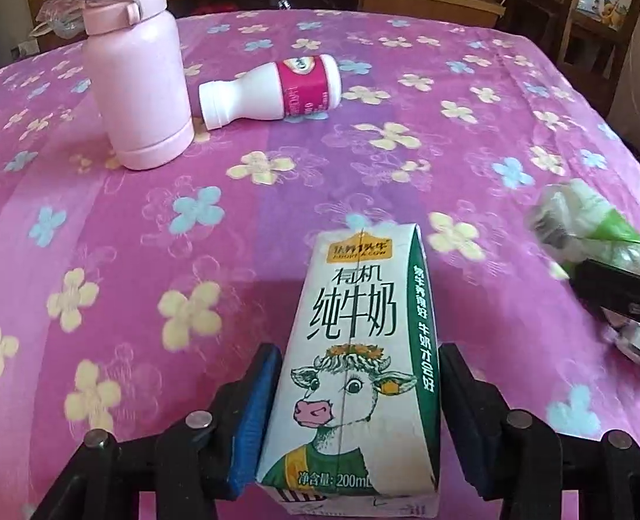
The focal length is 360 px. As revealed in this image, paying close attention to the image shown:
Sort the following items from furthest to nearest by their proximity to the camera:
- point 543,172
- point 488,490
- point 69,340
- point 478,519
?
point 543,172 → point 69,340 → point 478,519 → point 488,490

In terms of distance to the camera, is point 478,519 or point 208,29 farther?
point 208,29

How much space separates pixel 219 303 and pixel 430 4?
1314 mm

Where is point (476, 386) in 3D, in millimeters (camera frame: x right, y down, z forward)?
(41, 34, 84)

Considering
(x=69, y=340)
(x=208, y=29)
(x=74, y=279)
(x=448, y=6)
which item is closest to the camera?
(x=69, y=340)

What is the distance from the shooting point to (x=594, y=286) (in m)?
0.123

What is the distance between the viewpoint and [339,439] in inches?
3.11

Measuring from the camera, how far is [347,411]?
85 millimetres

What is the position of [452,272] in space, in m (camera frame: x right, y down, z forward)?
(0.075, 0.007, 0.195)

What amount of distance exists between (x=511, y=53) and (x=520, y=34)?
1.078 m

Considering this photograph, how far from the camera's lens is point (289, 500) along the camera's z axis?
0.261 feet

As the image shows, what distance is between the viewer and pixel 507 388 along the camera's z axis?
0.154m

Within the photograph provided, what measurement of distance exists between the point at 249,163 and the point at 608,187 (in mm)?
329

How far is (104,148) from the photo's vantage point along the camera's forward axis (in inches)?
10.28

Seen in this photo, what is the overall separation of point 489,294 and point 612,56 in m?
1.537

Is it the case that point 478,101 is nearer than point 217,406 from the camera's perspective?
No

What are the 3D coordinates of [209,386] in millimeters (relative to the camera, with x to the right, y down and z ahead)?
(-52, 58, 154)

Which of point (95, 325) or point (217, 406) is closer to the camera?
point (217, 406)

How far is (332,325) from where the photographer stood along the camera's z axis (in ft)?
0.369

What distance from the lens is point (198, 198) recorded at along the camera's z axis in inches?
8.85

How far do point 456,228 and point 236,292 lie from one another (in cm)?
13.9

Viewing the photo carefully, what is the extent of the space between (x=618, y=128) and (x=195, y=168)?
1.745 m

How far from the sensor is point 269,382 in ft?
0.325
